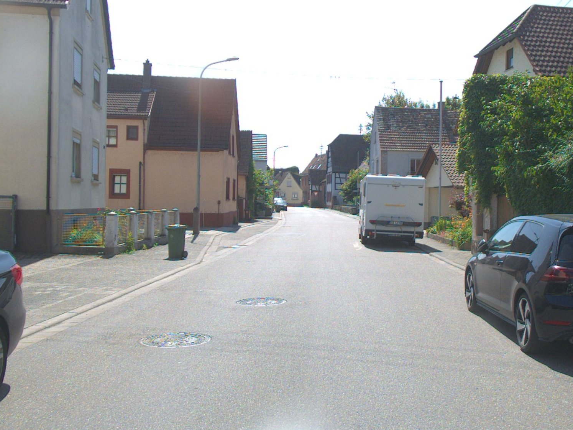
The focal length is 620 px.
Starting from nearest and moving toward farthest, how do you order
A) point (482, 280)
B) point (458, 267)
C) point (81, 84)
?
point (482, 280)
point (458, 267)
point (81, 84)

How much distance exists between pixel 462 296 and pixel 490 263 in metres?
2.54

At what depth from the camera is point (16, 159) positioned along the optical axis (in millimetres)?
17484

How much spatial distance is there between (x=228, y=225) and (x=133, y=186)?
20.2 feet

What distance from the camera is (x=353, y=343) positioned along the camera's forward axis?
6915mm

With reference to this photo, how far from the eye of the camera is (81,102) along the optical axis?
20459mm

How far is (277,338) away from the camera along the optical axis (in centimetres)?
726

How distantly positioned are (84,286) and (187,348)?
18.6ft

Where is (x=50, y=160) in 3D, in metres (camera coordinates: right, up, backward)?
(-6.53, 1.43, -17.44)

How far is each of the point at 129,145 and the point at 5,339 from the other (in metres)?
32.9

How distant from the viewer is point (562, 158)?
11125 mm

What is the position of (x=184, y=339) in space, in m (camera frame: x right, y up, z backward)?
(-1.19, -1.38, -7.31)

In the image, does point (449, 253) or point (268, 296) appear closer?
point (268, 296)

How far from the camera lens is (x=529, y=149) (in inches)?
492

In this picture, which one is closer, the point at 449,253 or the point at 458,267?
the point at 458,267

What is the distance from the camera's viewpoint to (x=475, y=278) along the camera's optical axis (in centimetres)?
916

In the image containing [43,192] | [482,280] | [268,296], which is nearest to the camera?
[482,280]

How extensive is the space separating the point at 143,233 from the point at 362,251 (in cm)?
736

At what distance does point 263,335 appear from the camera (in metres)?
7.45

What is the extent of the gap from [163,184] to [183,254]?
19198 millimetres

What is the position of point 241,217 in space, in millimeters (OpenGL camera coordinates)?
(-3452, -195, -47641)

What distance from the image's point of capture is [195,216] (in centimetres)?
3724
